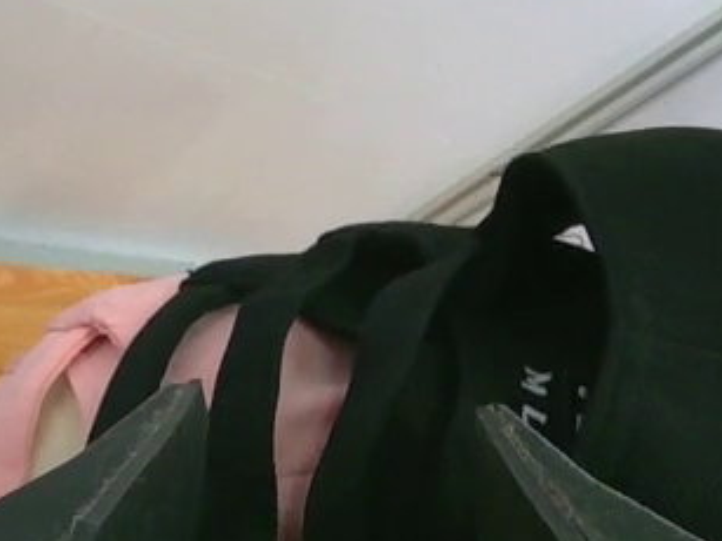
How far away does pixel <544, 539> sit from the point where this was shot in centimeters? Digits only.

9.2

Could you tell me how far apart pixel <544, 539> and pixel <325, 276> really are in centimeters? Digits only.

11.8

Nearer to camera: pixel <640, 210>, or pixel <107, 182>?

pixel <640, 210>

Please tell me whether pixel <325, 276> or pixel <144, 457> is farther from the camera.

pixel <325, 276>

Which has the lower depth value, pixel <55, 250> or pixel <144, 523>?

pixel <144, 523>

